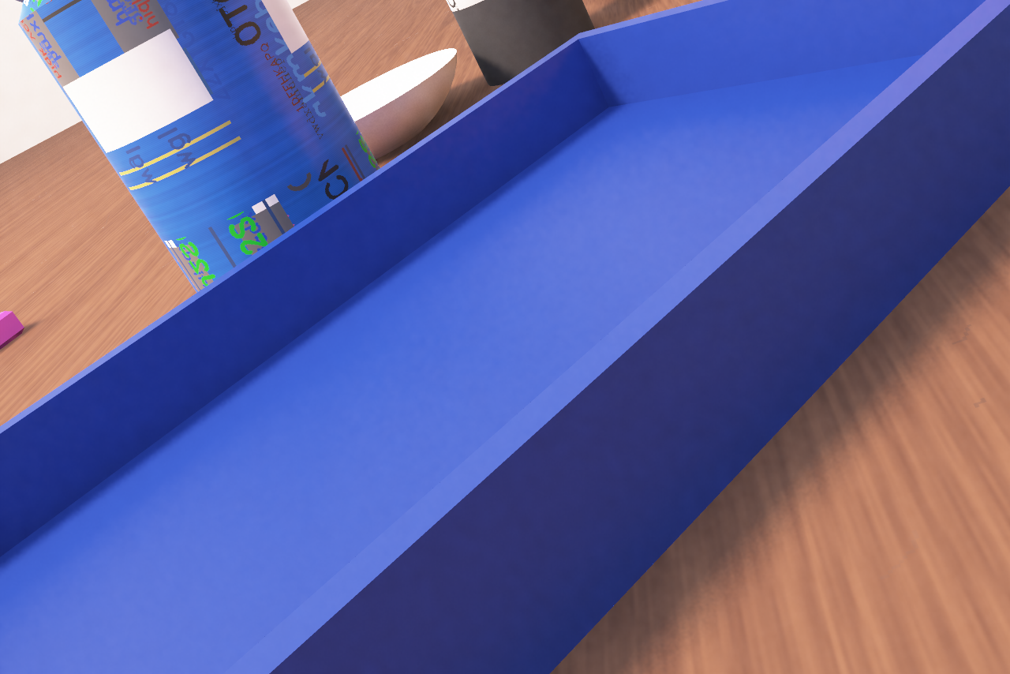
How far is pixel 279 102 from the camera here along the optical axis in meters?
0.33

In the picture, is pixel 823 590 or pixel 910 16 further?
pixel 910 16

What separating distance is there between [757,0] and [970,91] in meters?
0.12

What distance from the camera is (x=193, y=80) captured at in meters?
0.32

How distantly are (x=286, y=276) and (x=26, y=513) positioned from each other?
0.09 meters

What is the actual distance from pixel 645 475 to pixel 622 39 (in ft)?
0.74

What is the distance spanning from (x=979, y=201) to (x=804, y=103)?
0.309ft

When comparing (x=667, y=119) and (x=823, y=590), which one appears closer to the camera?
(x=823, y=590)

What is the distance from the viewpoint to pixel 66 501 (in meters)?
0.27

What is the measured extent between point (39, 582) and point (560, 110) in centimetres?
21.6

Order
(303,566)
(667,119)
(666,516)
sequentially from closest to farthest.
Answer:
(666,516) < (303,566) < (667,119)

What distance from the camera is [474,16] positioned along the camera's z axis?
1.620ft

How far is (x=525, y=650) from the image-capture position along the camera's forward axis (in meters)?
0.14

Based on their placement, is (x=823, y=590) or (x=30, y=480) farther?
(x=30, y=480)

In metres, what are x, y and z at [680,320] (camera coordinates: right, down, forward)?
(0.025, -0.002, 0.147)

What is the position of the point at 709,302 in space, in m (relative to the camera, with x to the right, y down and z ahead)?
(0.030, -0.005, 0.150)

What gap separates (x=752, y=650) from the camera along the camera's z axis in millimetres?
125

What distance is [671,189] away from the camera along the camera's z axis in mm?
265

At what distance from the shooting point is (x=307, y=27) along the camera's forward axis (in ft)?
5.78

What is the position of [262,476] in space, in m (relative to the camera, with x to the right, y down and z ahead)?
(-0.054, 0.031, 0.230)

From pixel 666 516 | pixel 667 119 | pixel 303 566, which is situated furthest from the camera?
pixel 667 119

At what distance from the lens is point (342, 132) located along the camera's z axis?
351 millimetres

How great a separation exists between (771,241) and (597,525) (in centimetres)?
5.1
